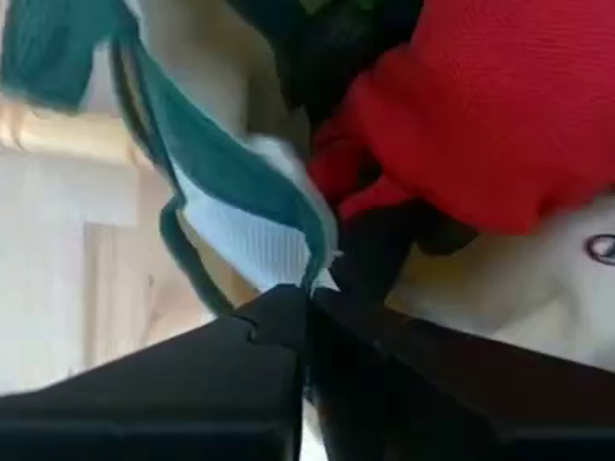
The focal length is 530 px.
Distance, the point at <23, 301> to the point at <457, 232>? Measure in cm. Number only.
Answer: 17.1
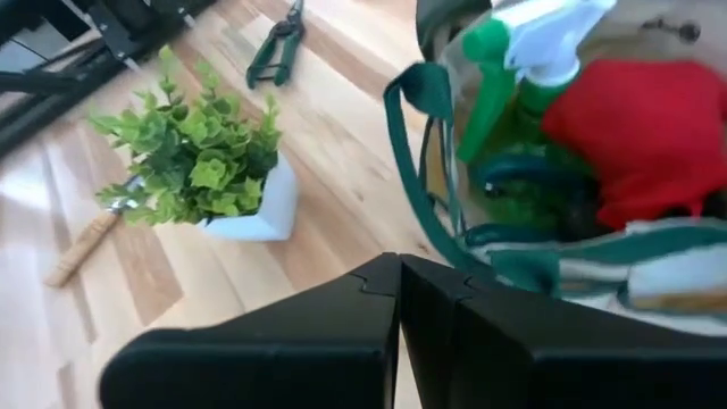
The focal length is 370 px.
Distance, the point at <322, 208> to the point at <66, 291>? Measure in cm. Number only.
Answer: 28.7
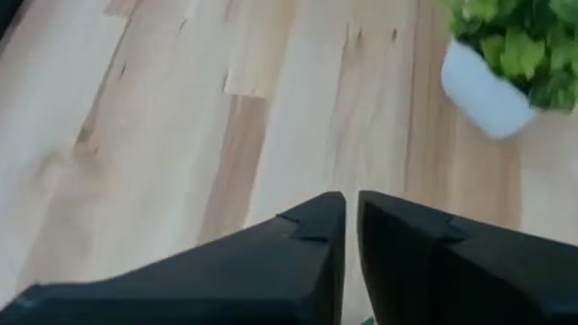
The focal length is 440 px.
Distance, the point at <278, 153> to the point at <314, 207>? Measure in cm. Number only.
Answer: 21.1
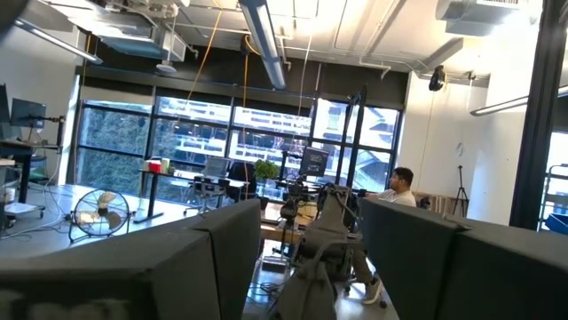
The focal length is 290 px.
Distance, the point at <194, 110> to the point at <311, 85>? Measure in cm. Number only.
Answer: 216.7
